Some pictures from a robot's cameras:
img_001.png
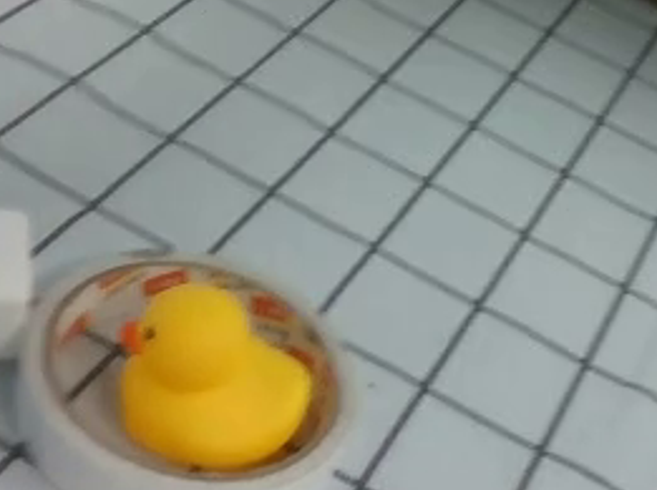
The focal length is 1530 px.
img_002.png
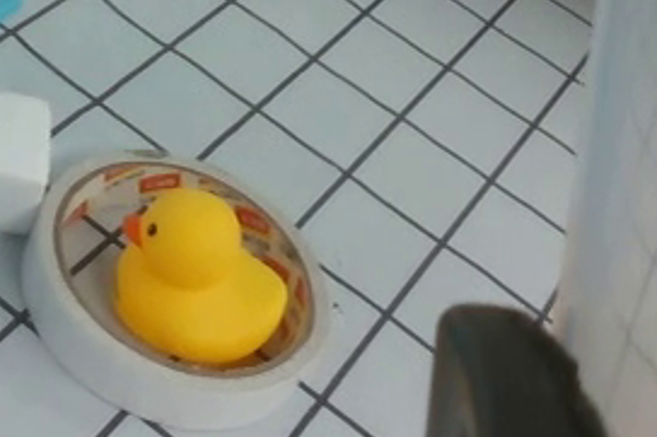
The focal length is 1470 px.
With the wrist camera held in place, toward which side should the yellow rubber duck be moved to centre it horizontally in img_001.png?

right

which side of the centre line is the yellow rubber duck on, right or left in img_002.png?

left

